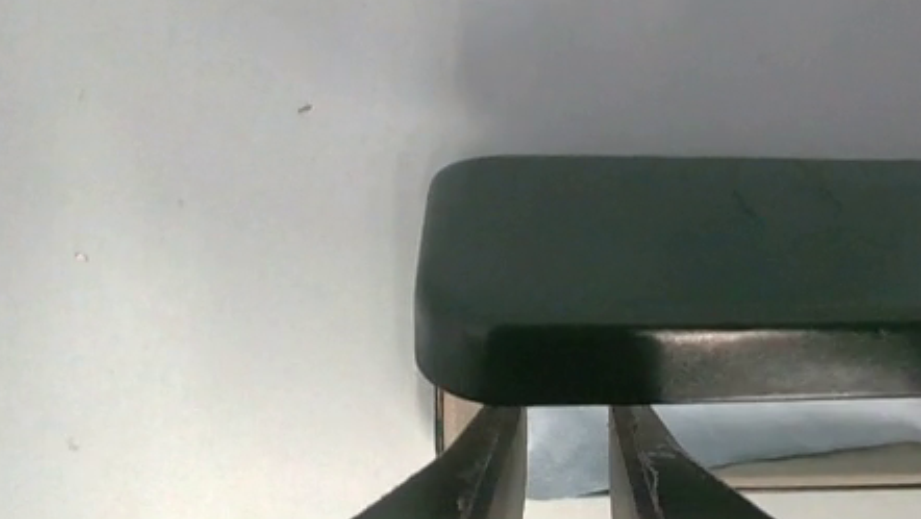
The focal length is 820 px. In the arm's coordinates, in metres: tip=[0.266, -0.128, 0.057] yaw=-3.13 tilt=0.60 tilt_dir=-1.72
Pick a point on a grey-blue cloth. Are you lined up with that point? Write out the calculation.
Grey-blue cloth: pixel (730, 430)
Where the gripper would land if it went straight down: (543, 305)
Gap right in the image ≈ 0.047 m
Gap up in the image ≈ -0.034 m
Image right, in the arm's axes = (cos(yaw), sin(yaw)) = (cos(-3.13), sin(-3.13)) = (-1.000, -0.012)
Image up, in the arm's axes = (-sin(yaw), cos(yaw)) = (0.012, -1.000)
Move = gap right * image right + gap up * image up = 0.047 * (-1.000, -0.012) + (-0.034) * (0.012, -1.000) = (-0.047, 0.033) m
Target = tip + move = (0.266, -0.128) + (-0.047, 0.033) = (0.219, -0.095) m
Distance to move = sqrt((-0.047)^2 + 0.033^2) = 0.057 m
Lined up (within 0.02 m)? 0.057 >= 0.02, so no
